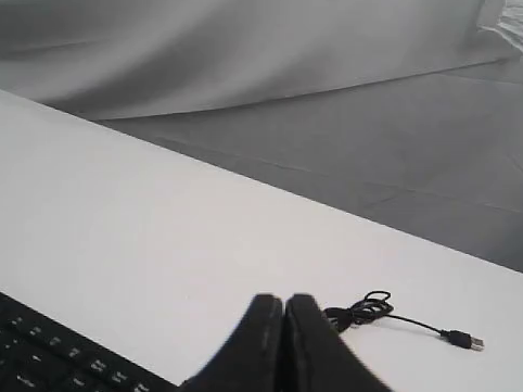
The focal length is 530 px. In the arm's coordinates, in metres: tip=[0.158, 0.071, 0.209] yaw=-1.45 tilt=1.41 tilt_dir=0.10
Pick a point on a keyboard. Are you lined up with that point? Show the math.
Keyboard: at (17, 384)
Where the gripper would land if lowered vertically: below the image
Gap right in the image ≈ -0.141 m
Gap up in the image ≈ 0.169 m
Image right, in the arm's axes = (cos(yaw), sin(yaw)) = (cos(-1.45), sin(-1.45)) = (0.121, -0.993)
Image up, in the arm's axes = (-sin(yaw), cos(yaw)) = (0.993, 0.121)
Move = gap right × image right + gap up × image up = -0.141 × (0.121, -0.993) + 0.169 × (0.993, 0.121) = (0.151, 0.160) m
Target = tip + move = (0.158, 0.071) + (0.151, 0.160) = (0.309, 0.231) m
Length of the move = √(0.151² + 0.160²) = 0.220 m
Lined up (within 0.02 m)? 0.220 ≥ 0.02, so no
